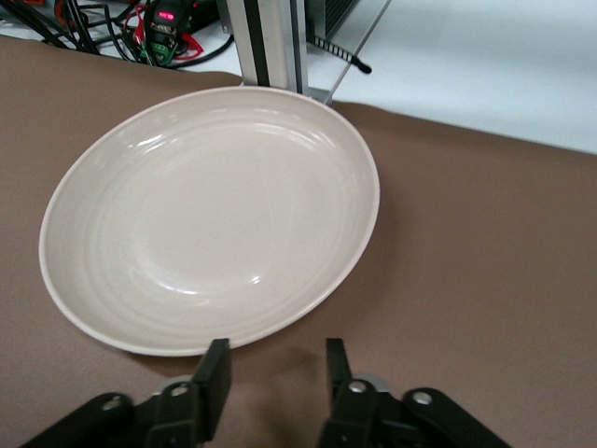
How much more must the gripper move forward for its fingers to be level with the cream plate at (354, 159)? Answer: ~2.7 in.
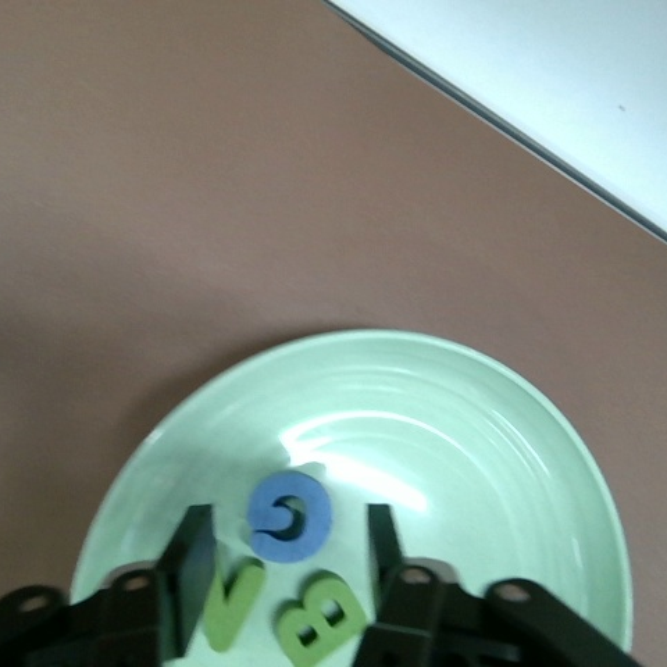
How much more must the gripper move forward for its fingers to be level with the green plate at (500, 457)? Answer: ~1.5 in.
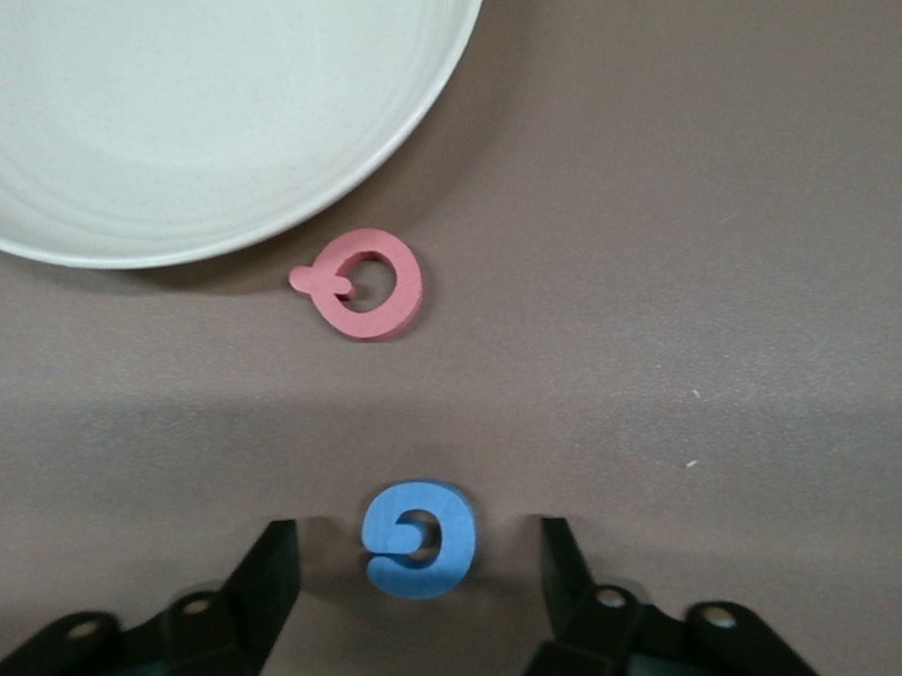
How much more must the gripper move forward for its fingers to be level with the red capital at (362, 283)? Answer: ~0.5 in.
